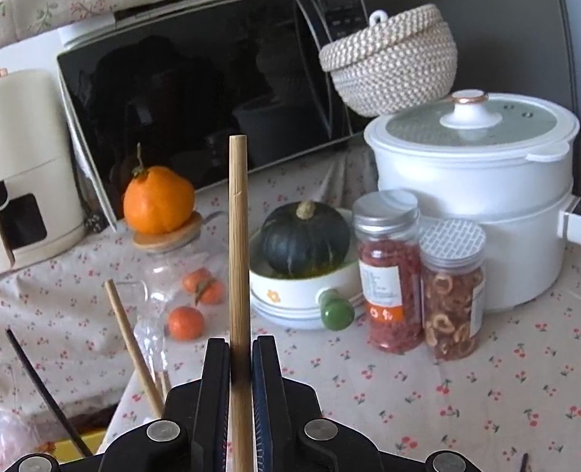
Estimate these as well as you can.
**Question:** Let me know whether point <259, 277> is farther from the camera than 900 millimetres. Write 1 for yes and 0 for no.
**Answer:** 0

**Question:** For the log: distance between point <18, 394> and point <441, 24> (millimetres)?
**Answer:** 799

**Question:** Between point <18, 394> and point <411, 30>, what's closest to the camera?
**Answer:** point <411, 30>

